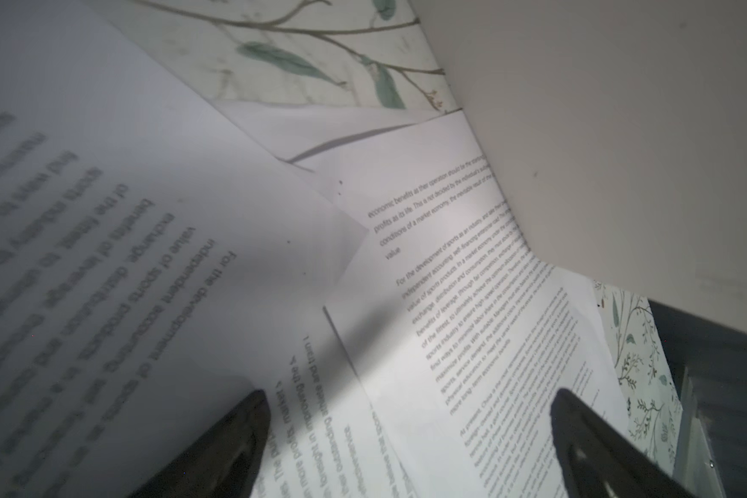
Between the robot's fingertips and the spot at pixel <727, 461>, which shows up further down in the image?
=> the spot at pixel <727, 461>
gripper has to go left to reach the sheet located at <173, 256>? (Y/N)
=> Y
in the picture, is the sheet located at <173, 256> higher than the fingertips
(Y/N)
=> Y
